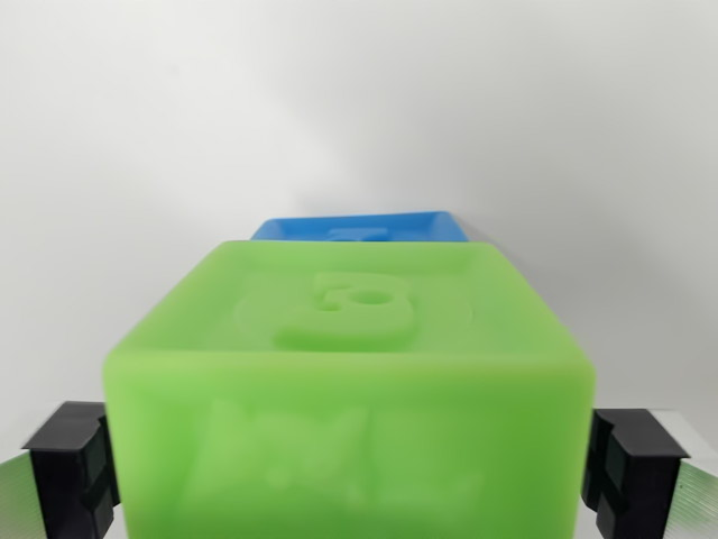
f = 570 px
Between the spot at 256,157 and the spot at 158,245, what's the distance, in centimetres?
4 cm

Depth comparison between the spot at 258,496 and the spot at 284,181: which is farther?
the spot at 284,181

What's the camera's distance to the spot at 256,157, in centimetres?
16 cm

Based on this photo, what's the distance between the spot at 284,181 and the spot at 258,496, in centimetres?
11 cm

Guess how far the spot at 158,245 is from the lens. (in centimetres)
17 cm

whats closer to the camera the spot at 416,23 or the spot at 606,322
the spot at 416,23

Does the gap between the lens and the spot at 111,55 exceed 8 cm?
yes

